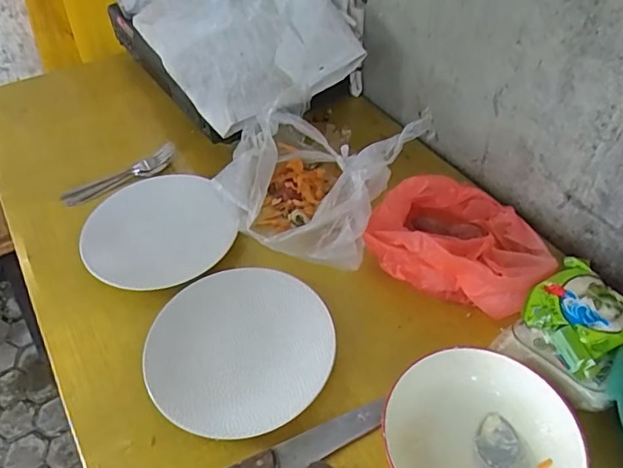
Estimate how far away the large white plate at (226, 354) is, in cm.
56.3
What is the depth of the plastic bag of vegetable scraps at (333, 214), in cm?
67.7
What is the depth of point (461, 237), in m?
0.595
